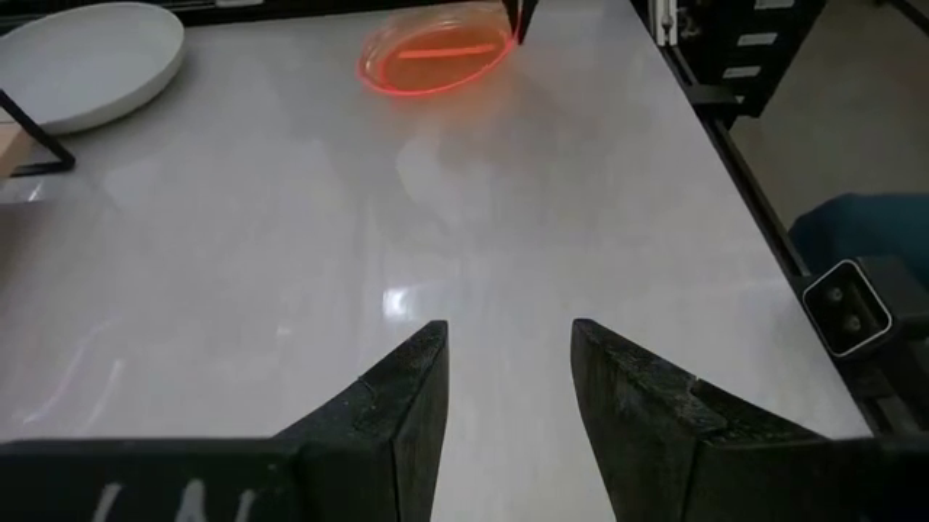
fingertips to the plate @ column 436, row 58: 0.396 metres.
